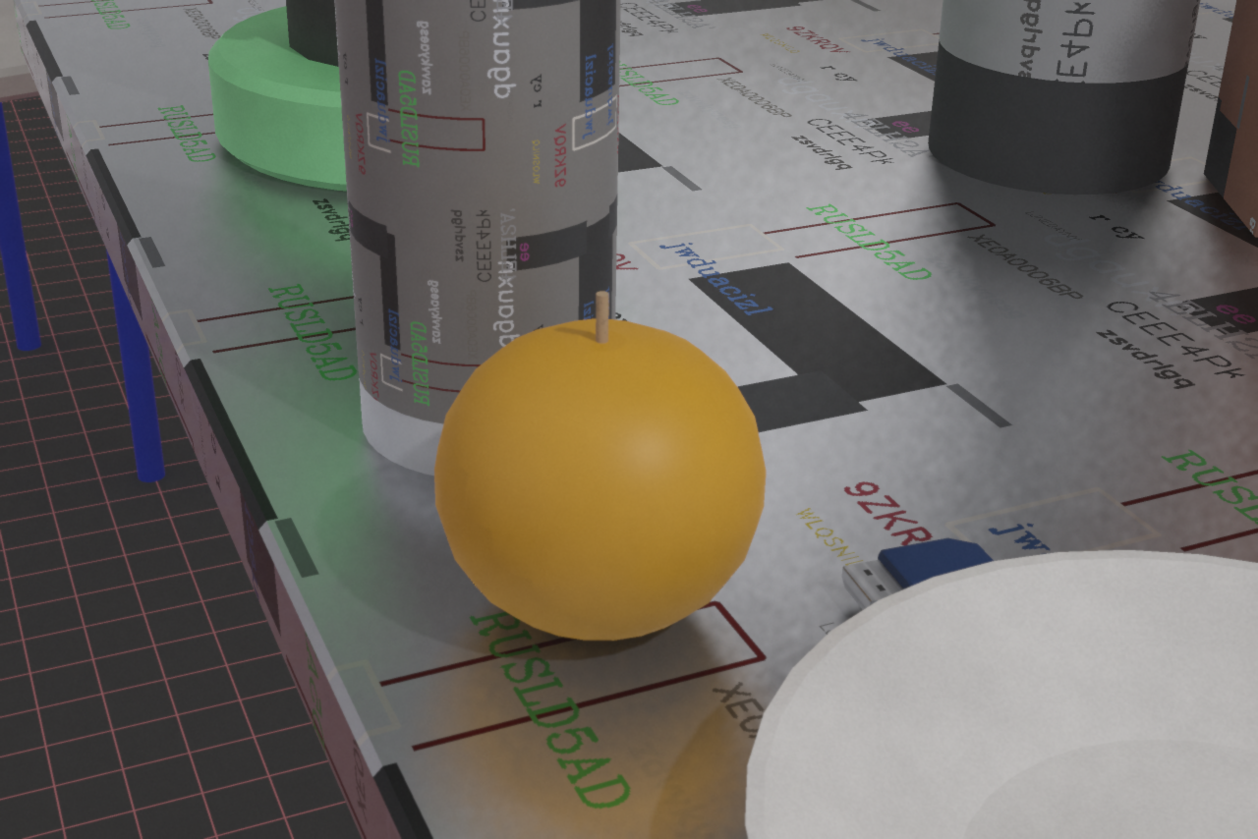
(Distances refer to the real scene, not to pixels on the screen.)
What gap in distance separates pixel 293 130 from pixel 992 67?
0.786 feet

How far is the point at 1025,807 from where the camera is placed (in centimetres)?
30.4

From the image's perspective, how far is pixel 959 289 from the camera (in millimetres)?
516

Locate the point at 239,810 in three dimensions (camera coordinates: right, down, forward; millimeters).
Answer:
(-309, 310, 1340)

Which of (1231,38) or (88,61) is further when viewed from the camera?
(88,61)

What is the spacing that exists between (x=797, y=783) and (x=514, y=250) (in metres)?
0.150

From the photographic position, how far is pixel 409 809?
1.006ft

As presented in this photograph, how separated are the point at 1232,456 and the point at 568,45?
19.8 cm

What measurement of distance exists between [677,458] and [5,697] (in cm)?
128.6

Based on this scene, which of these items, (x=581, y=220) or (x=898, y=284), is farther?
(x=898, y=284)

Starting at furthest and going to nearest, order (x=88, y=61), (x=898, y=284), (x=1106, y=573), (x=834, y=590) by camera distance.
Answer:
(x=88, y=61), (x=898, y=284), (x=834, y=590), (x=1106, y=573)

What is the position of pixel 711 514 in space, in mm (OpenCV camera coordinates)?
(16, 18, 325)

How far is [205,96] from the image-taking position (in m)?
0.667

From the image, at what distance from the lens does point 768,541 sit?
0.388m

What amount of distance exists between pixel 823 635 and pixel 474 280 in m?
0.112

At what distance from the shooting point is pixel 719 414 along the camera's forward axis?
33.0 cm

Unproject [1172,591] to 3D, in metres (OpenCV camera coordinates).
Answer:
(0.109, 0.034, 0.338)

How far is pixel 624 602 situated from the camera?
1.069ft

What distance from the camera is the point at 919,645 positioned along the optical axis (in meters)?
0.322

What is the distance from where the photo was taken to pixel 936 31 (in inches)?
30.32

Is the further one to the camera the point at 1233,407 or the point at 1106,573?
the point at 1233,407

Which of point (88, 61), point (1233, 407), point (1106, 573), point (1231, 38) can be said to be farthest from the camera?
point (88, 61)

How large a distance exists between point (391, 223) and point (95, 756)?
44.37 inches
